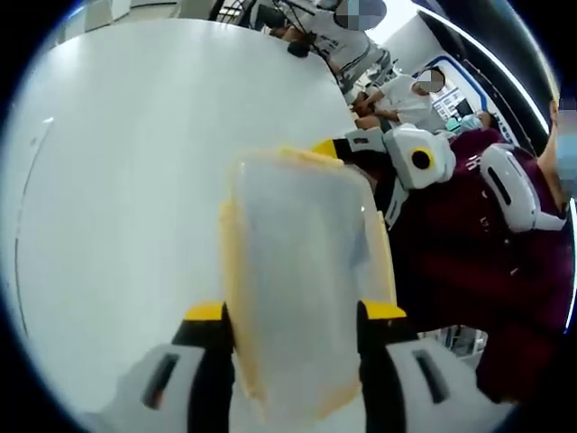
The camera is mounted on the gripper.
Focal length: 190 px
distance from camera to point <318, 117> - 31.0 centimetres
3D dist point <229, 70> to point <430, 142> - 32.2 centimetres
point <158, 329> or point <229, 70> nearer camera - Point <158, 329>
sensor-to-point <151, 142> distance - 15.4 centimetres
